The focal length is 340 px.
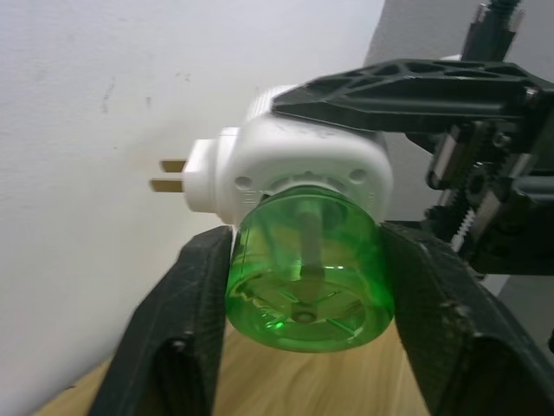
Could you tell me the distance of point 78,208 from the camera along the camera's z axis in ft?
0.687

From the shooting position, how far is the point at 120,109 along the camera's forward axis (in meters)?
0.213

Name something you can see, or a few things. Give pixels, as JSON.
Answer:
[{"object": "clear green plastic liquid bottle", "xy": [302, 273]}]

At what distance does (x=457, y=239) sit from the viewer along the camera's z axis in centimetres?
13.1

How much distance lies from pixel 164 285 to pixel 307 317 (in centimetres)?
3.8

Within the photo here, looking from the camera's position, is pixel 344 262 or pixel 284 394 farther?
pixel 284 394

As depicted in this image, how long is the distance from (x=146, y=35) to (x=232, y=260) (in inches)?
7.35

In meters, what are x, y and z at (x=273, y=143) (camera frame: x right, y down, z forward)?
(0.000, -0.017, 0.095)

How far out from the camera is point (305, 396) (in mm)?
249

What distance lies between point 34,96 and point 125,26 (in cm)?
6.7

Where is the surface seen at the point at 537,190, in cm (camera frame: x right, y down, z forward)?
(7.7, -0.5, 9.9)

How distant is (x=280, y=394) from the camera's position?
24.6cm

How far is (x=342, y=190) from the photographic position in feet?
0.334

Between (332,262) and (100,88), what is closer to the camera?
(332,262)

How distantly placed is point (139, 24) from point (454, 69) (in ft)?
0.606

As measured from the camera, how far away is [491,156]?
0.102m

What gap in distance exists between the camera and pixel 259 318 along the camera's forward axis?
88 mm

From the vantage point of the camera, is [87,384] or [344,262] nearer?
[344,262]
